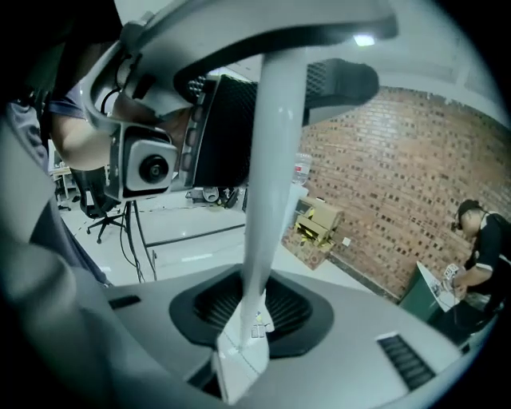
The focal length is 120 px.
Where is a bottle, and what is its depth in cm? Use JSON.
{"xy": [304, 160], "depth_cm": 139.7}
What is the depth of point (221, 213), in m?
2.12
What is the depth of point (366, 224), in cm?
105.2
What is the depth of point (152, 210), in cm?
165.0
